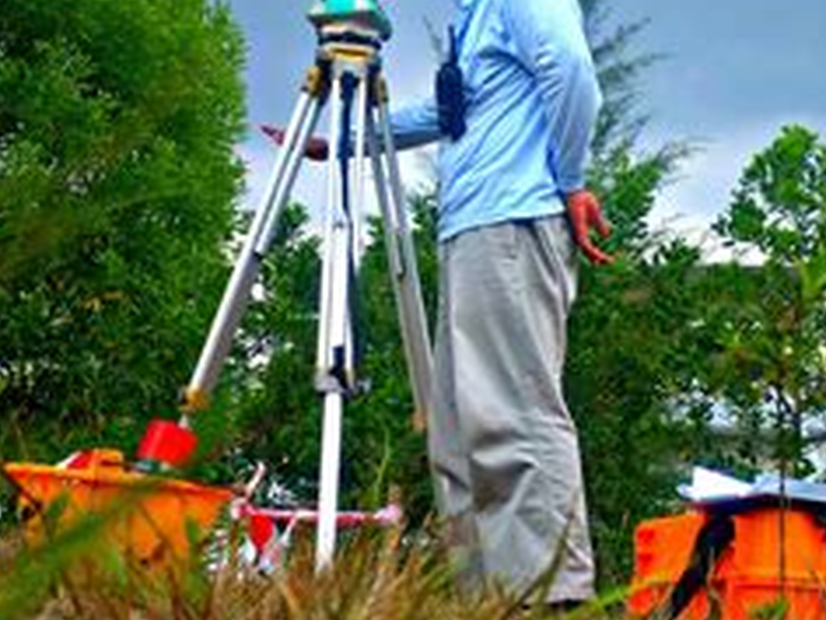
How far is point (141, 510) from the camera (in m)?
2.164
